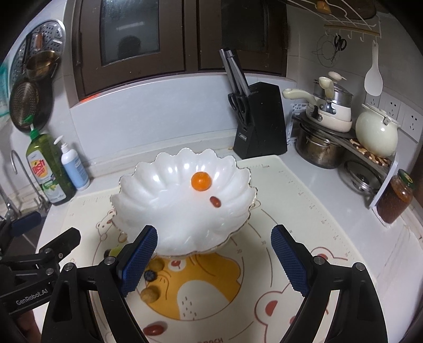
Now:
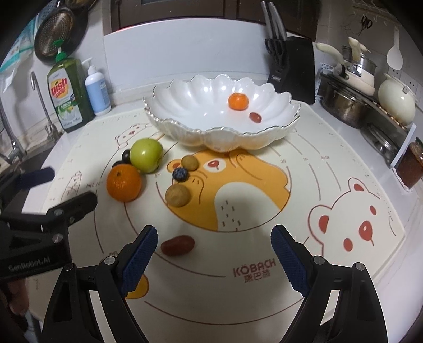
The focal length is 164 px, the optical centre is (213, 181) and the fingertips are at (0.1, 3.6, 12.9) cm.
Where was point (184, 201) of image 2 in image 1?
[155, 298]
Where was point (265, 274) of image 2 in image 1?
out of view
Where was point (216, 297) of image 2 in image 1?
out of view
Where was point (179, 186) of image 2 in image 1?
[150, 287]
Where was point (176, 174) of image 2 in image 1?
[146, 277]
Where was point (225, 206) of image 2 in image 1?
[185, 301]
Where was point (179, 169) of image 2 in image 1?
[148, 273]
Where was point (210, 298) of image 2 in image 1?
out of view
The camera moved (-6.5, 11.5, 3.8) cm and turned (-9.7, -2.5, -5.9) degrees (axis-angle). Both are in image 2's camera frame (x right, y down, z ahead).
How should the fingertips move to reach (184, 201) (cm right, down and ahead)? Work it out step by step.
In image 1: (155, 298)
Lens distortion: too large to triangulate
Estimated depth ≈ 17.9 cm
Right of the camera = (x - centre x) * depth / focal length = (184 - 213) * 17.9 / 164 = -3.2 cm
Down from the camera = (y - centre y) * depth / focal length = (201 - 181) * 17.9 / 164 = 2.2 cm
From the fingertips = (right, down, depth) - fingertips = (-3.2, 2.2, 17.9) - (0.1, 3.6, 12.9) = (-3.3, -1.4, 5.0) cm
Would the fingertips close on that exact spot? no
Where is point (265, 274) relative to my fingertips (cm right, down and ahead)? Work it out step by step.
In image 1: out of view, so can't triangulate
Estimated depth ≈ 13.7 cm
Right of the camera ≈ 5.1 cm
Down from the camera ≈ 9.2 cm
From the fingertips = (right, down, depth) - fingertips = (5.1, 9.2, 13.7) - (0.1, 3.6, 12.9) = (5.0, 5.6, 0.8) cm
Would the fingertips close on that exact spot? no
